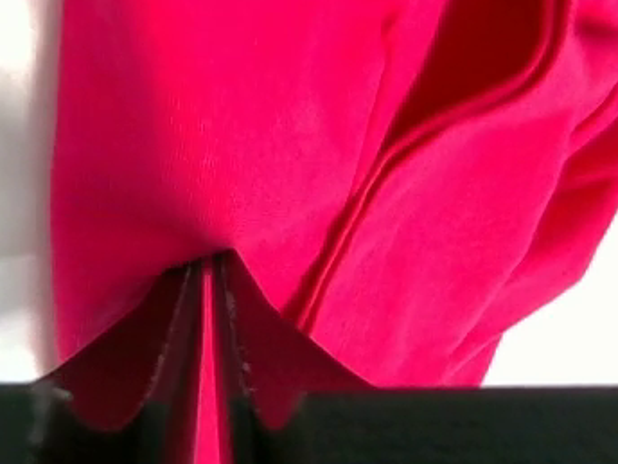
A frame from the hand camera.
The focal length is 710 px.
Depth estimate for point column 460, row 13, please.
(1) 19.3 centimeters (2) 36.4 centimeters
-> (1)
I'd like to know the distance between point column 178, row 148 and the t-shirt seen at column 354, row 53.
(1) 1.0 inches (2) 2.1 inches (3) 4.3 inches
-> (2)
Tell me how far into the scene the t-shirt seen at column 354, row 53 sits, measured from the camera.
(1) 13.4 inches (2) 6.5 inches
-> (2)
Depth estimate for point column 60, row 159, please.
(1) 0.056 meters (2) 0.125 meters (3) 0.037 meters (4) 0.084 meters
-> (2)
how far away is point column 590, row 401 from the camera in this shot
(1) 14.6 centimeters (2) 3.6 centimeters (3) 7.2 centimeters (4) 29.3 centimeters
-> (2)
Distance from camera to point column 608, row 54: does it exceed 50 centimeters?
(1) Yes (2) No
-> (2)
